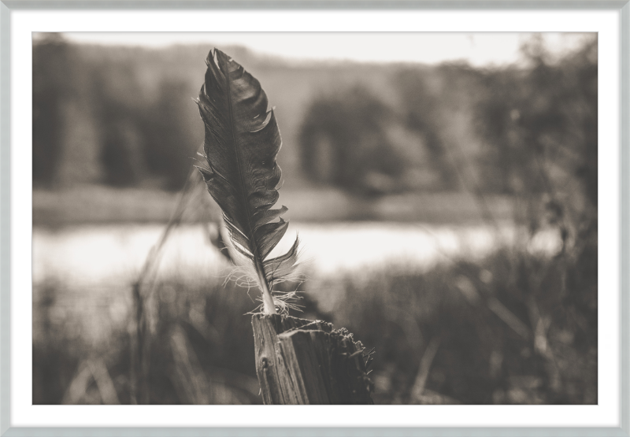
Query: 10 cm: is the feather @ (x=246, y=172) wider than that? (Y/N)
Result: N
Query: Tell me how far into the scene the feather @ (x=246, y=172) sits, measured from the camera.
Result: 34.9 cm
